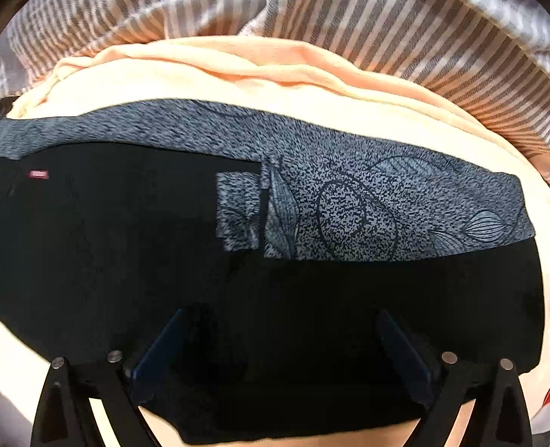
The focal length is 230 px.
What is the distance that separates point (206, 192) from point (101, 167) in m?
0.08

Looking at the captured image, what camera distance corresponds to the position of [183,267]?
11.3 centimetres

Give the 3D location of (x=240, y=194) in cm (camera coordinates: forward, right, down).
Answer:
(12.4, -1.9, -1.6)

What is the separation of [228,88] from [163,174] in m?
0.10

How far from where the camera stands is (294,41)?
0.15m

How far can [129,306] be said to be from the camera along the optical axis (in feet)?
0.34

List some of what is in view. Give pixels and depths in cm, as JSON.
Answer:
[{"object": "pants", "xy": [127, 247], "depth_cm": 11.1}]

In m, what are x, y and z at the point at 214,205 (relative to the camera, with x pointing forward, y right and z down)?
(0.122, -0.033, -0.010)

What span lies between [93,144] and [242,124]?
0.10 meters

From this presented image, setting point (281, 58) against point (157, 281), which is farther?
point (281, 58)

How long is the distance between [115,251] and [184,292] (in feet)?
0.16

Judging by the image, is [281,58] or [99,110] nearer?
[99,110]

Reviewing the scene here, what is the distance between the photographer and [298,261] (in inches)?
4.64

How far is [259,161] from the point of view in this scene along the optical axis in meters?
0.13

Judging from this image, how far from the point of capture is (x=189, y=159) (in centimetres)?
12.7

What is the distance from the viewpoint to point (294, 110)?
177mm

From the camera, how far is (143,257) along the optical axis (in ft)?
0.36
